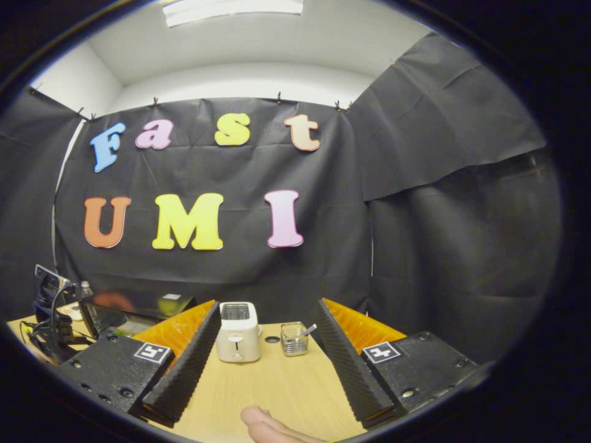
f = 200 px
From where the picture was taken, the oven at (130, 311) is about 34.7 cm away.
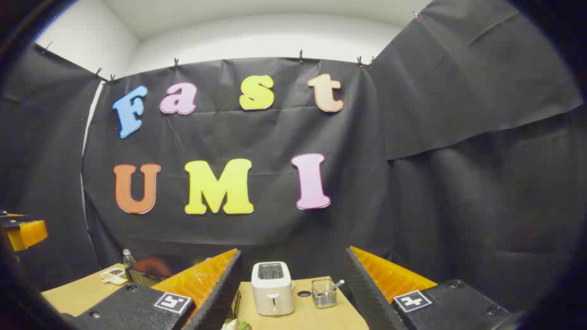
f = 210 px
From where the picture was taken, the spot at (392, 148) is about 105.8 cm away.
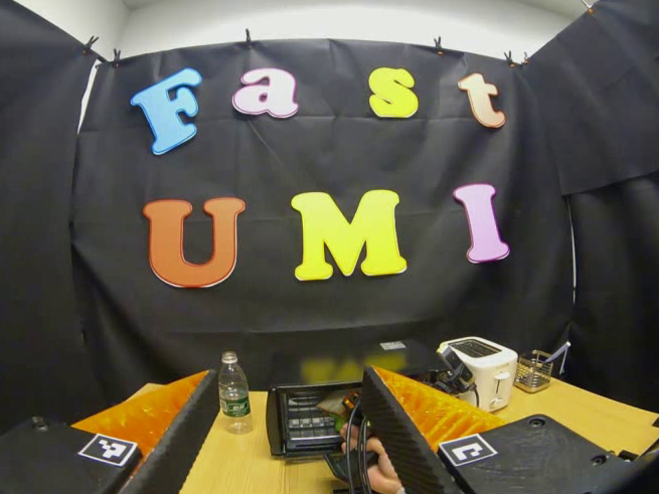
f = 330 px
From where the picture was taken, the spot at (507, 306) is about 96.7 cm away.
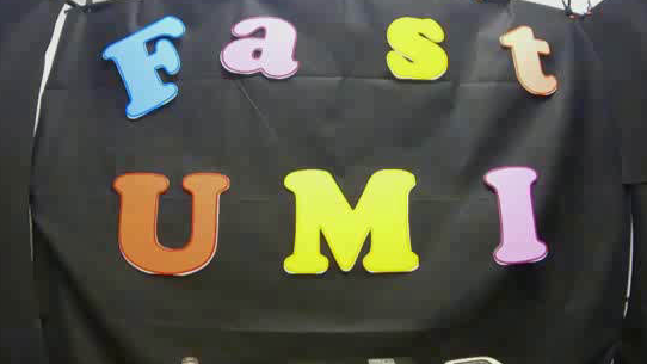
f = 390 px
From where the picture was taken, the spot at (388, 186) is about 94.8 cm away.
